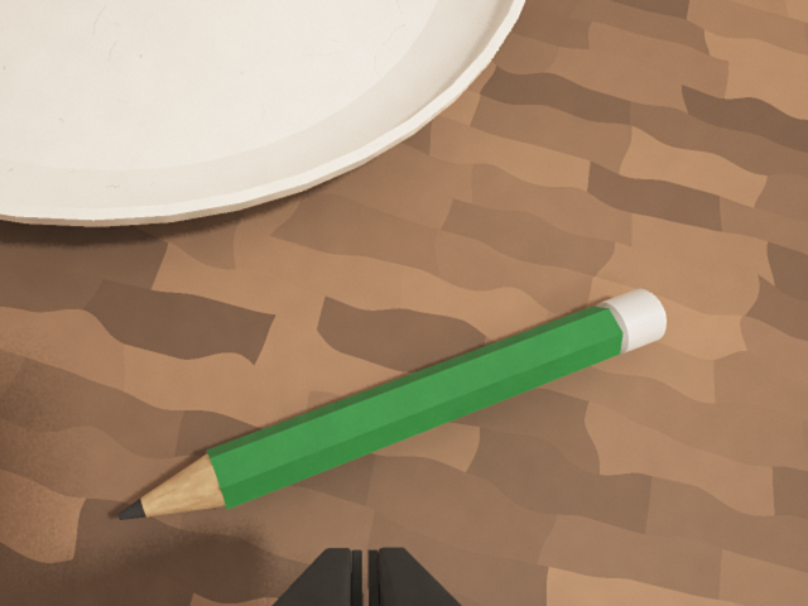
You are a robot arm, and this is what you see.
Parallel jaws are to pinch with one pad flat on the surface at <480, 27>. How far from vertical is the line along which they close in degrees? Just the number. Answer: 35
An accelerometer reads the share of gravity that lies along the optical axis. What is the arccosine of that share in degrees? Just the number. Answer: 27
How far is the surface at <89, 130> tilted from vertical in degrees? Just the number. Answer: 90
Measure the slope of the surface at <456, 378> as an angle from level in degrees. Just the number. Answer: 0
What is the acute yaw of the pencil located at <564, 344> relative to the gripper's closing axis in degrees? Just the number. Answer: 22
